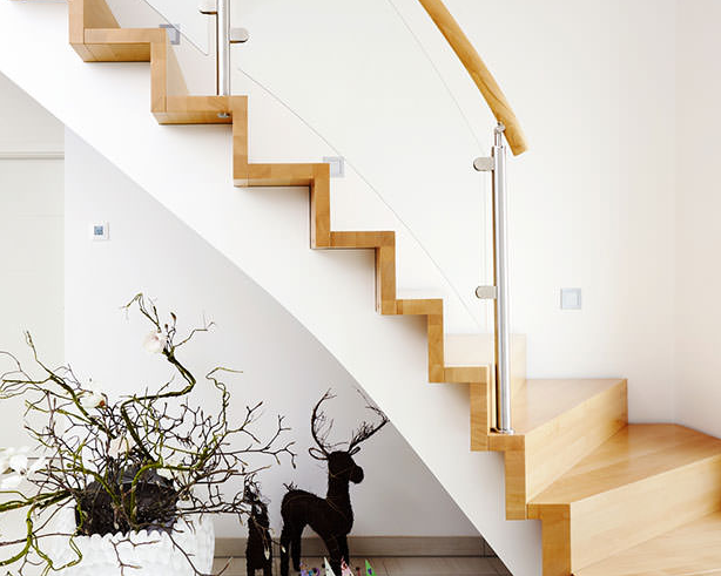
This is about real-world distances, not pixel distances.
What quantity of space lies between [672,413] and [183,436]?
211 centimetres

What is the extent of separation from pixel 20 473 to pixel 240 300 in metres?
1.20

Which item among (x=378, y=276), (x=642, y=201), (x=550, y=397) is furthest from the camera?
(x=642, y=201)

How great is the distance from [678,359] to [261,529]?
188cm

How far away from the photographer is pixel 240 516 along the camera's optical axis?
3432mm

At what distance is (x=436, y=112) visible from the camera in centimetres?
241

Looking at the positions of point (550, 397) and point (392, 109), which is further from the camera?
point (550, 397)

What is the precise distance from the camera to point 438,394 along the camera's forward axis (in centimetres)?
240

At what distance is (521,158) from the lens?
3.35m

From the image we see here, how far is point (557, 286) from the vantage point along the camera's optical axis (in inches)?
133

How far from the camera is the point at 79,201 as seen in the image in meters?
3.48

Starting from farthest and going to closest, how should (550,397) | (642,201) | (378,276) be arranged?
(642,201) > (550,397) > (378,276)

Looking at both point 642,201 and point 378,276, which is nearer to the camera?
point 378,276

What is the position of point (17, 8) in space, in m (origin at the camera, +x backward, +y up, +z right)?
(-2.55, 0.86, -1.06)

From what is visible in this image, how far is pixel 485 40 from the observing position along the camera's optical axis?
3.37 meters

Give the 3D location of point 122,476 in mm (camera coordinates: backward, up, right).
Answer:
(-2683, -635, -794)

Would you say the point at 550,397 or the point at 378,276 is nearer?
the point at 378,276

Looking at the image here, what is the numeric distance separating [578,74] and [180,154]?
179 centimetres

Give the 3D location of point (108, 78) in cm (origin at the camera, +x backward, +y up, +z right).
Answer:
(-253, 65, -78)

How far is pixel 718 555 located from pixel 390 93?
166 cm

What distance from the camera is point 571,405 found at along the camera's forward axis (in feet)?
8.77

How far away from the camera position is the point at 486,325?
231 cm

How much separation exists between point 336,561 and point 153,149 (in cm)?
165
